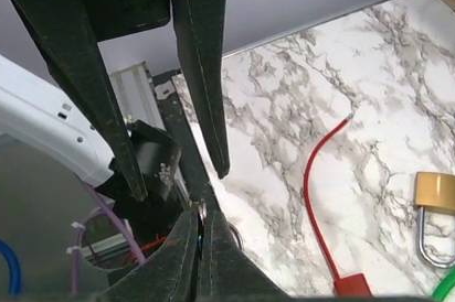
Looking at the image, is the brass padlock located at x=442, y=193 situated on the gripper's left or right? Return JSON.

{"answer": "right"}

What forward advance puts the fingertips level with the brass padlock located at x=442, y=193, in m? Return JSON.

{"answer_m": 0.208}

